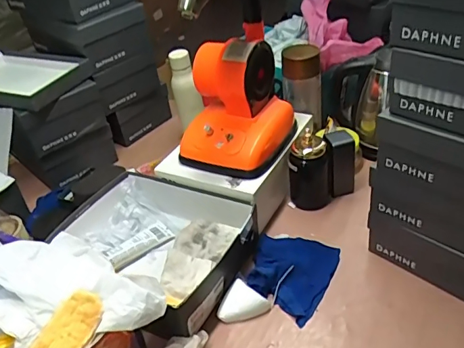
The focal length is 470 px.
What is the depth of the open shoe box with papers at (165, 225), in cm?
86.5
